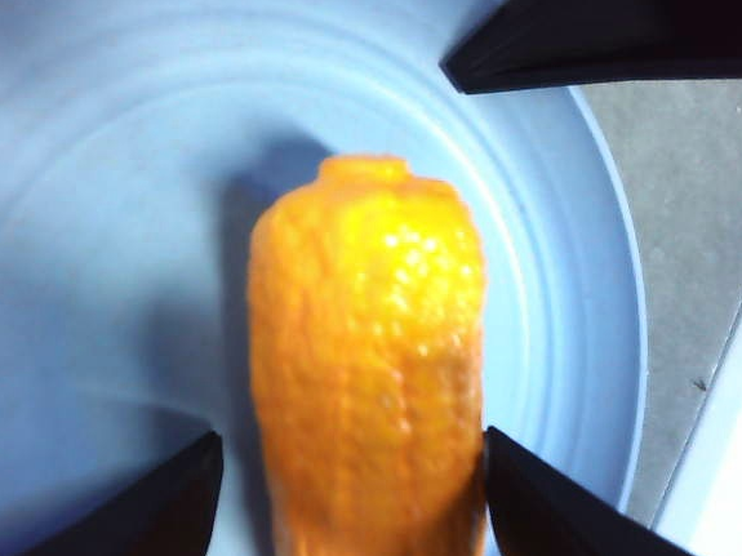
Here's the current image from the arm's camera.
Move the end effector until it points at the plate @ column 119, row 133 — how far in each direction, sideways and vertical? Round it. Left by 5 cm, then up by 6 cm.
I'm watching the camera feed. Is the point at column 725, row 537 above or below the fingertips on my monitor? Below.
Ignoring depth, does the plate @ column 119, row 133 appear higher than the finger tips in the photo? Yes.
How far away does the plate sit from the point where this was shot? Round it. About 12 cm.
